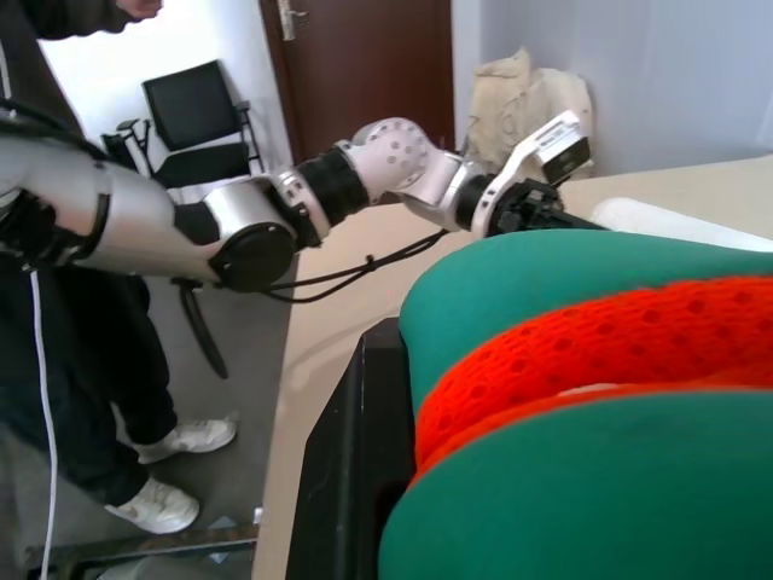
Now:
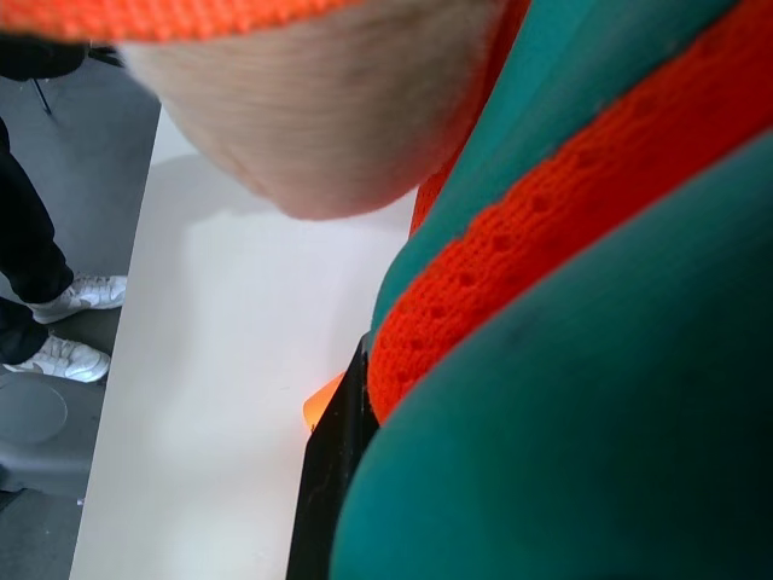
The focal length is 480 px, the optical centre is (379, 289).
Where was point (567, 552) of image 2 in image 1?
out of view
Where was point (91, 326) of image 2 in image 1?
[185, 470]
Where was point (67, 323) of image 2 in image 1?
[165, 465]
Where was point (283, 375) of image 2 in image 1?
out of view
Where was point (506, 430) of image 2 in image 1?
out of view
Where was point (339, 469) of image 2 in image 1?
on the gripper
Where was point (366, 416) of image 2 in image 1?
on the gripper
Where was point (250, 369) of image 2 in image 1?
out of view
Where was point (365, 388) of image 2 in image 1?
on the gripper
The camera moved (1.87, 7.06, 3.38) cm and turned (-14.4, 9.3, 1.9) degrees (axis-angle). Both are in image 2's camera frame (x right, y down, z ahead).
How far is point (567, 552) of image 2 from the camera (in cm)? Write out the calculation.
Same point in image 1: out of view, so can't triangulate
Depth ≈ 5.7 cm
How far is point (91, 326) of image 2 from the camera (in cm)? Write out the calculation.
Same point in image 1: (185, 470)
Lens distortion: small
With the camera's turn undone = (185, 470) rotated by (14.4, -9.3, -1.9) degrees = (108, 358)
Shift in y = 358 - 326 = 32 px
Pixels from centre = 358 - 289 = 69 px
Depth = (focal length * move down - pixels from centre * move ahead) / shift = (480 * 7.06 - 69 * 3.38) / 32 = (3388.8 - 233.22) / 32 = 3155.58 / 32 = 98.6 cm
